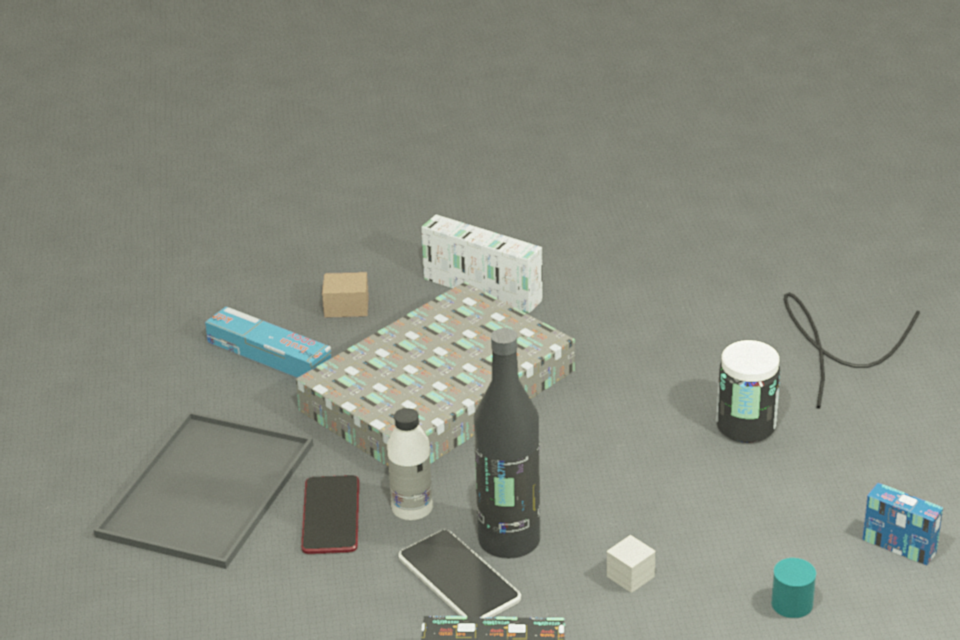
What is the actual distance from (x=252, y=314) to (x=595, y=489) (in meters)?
0.621

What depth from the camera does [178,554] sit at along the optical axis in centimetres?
231.7

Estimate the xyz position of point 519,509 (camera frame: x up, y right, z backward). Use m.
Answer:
(-0.223, 0.047, -2.261)

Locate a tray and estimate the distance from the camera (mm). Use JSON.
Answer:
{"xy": [205, 489], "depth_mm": 2421}

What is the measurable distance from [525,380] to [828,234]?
612mm

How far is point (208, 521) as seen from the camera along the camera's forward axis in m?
2.370

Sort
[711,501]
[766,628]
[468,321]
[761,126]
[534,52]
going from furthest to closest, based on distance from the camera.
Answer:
[534,52] → [761,126] → [468,321] → [711,501] → [766,628]

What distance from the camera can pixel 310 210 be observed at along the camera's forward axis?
2.976 m

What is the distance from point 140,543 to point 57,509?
140 mm

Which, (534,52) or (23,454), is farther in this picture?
(534,52)

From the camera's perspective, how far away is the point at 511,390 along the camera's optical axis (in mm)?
2187

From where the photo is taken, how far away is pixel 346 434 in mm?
2492

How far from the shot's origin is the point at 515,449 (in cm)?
220.9

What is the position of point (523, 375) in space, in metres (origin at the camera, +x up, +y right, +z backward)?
(-0.073, 0.057, -2.528)

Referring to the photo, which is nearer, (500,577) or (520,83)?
(500,577)

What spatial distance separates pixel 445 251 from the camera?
2.755 meters

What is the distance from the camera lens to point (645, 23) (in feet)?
11.418

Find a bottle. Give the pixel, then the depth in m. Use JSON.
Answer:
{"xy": [507, 457], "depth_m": 2.214}

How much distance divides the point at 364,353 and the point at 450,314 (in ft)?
0.471
